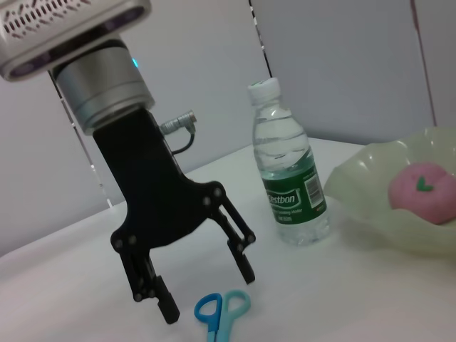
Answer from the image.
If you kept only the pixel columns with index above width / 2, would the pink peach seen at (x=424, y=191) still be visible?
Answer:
yes
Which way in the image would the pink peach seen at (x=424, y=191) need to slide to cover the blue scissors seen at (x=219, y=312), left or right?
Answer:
left
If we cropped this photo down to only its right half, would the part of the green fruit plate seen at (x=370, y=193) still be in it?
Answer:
yes
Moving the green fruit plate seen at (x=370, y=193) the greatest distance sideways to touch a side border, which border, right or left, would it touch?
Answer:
left
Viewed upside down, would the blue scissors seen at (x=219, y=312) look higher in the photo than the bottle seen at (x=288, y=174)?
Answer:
yes
